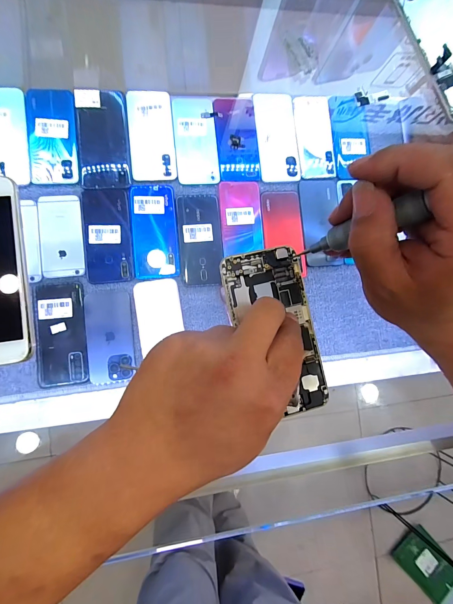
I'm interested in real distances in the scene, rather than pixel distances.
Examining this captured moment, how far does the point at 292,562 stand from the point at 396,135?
1447 mm

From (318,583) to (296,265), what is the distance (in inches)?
55.96

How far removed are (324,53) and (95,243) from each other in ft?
5.268

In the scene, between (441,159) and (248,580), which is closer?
(441,159)

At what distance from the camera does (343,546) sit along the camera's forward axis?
44.64 inches

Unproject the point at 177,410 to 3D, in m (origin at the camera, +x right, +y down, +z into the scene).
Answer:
(-0.027, 0.060, 0.163)

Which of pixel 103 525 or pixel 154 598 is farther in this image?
pixel 154 598

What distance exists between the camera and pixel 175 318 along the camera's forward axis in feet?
1.624

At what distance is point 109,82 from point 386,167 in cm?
55.1

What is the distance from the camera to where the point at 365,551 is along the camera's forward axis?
45.48 inches

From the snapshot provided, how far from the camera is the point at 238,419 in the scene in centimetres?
16.0

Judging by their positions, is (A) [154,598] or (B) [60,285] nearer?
(B) [60,285]

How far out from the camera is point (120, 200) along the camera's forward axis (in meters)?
0.493

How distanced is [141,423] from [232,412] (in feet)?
0.175

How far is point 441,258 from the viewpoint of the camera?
0.496 feet

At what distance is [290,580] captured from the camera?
111.3 cm

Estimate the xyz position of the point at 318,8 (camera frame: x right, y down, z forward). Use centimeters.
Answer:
(38.9, -123.5, 123.8)

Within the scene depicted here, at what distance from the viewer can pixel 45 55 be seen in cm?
49.2

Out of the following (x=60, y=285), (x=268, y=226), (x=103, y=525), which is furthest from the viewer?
(x=268, y=226)

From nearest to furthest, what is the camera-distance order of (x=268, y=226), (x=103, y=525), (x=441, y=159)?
(x=441, y=159) < (x=103, y=525) < (x=268, y=226)

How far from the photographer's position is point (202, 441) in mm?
161

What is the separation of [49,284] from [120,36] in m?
0.442

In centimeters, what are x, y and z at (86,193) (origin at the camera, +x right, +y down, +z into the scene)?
(-23.1, -17.9, 48.7)
